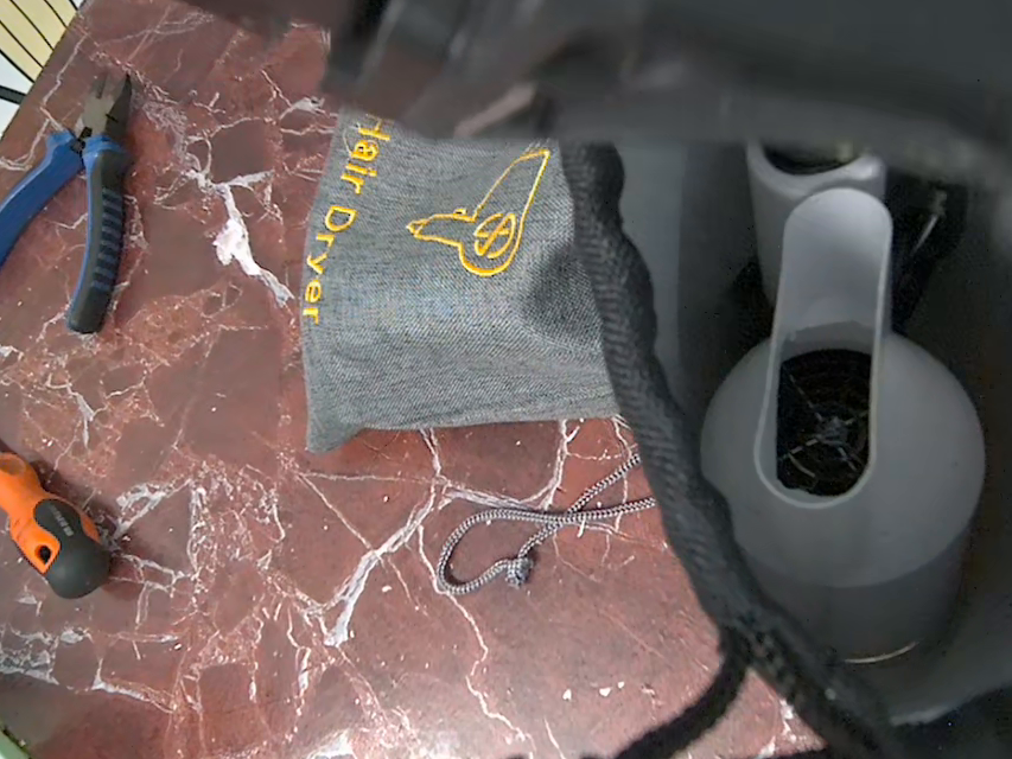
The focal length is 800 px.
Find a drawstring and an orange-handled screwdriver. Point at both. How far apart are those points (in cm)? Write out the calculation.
Drawstring: pixel (579, 516), depth ≈ 32.9 cm
Orange-handled screwdriver: pixel (49, 525), depth ≈ 38.7 cm
Difference across the image ≈ 25.5 cm
Depth difference = 38.7 - 32.9 = 5.8 cm
Total distance = √(difference across the image² + depth difference²) = √(25.5² + 5.8²) = 26.2 cm
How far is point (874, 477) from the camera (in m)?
0.173
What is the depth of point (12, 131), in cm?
52.9
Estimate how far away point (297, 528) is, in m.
0.373
